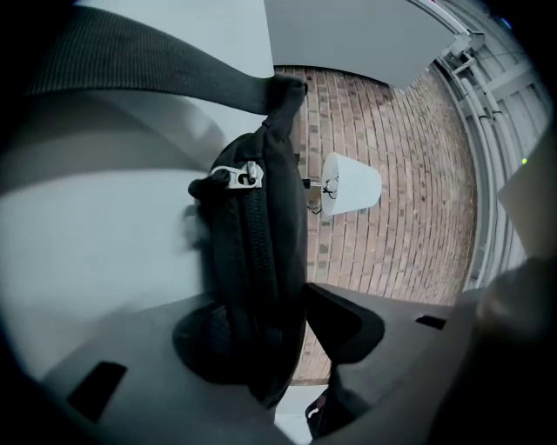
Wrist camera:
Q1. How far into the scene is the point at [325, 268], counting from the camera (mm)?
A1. 577mm

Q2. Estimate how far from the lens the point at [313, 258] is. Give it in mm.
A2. 578mm

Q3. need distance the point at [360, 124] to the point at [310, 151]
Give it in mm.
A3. 330mm

